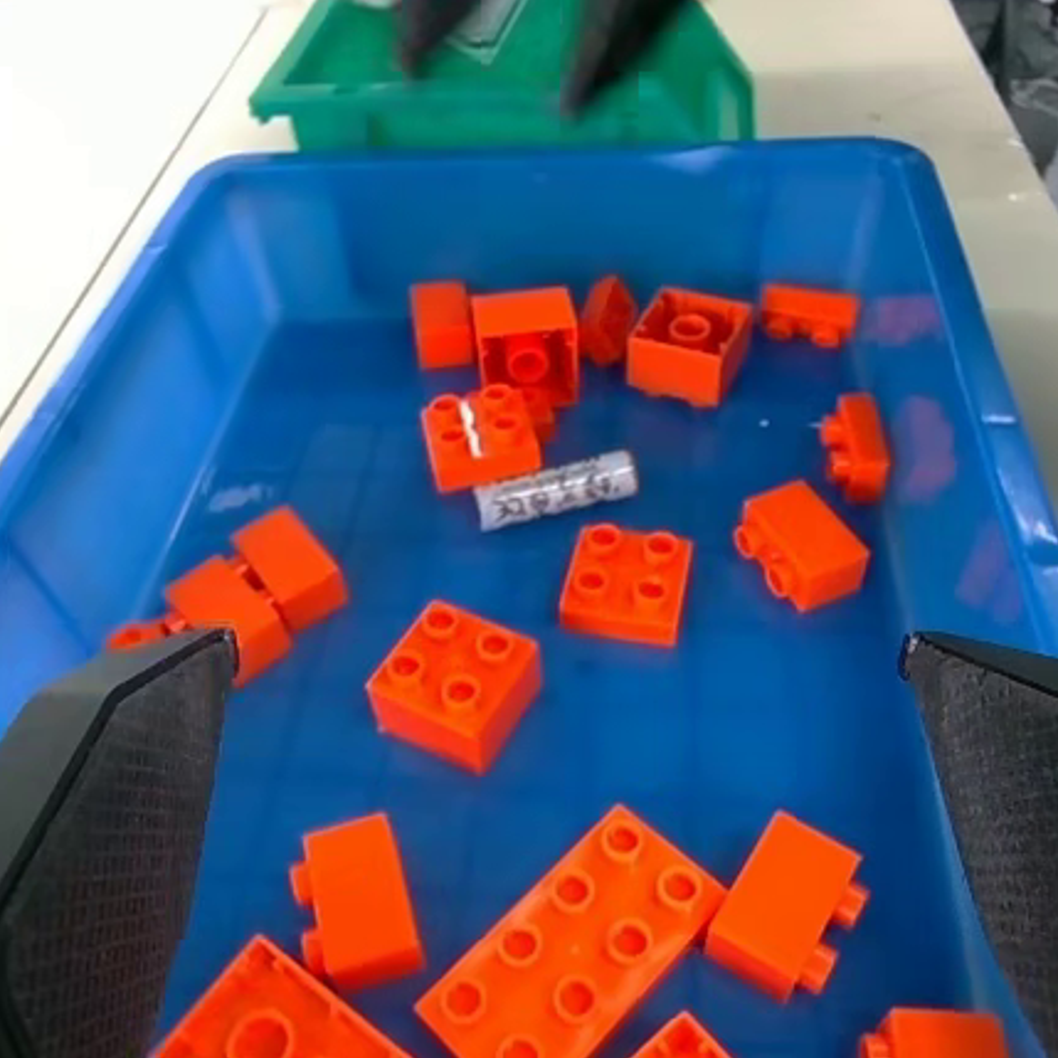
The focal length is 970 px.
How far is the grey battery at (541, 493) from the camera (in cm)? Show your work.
Real size ≈ 4.3 cm
Opposite edges: (479, 508), (635, 471)
Size in pixels = √((635 - 479)² + (508 - 471)²) = 160 px
Depth = focal length · real size / size in pixels = 970 · 4.3 / 160 = 26.1 cm
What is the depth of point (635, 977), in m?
0.180
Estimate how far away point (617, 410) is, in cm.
29.5
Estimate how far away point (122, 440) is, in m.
0.256
